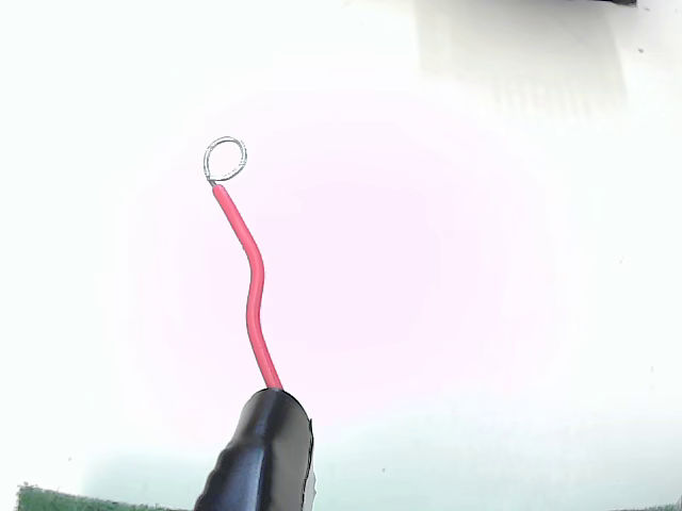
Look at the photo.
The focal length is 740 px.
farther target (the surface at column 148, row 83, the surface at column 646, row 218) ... surface at column 148, row 83
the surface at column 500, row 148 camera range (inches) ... 11
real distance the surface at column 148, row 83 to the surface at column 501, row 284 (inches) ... 7
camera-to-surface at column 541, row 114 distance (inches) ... 11
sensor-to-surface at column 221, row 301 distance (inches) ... 10
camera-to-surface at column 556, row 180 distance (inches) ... 11
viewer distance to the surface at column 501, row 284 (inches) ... 10
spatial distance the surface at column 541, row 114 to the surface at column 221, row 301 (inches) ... 6
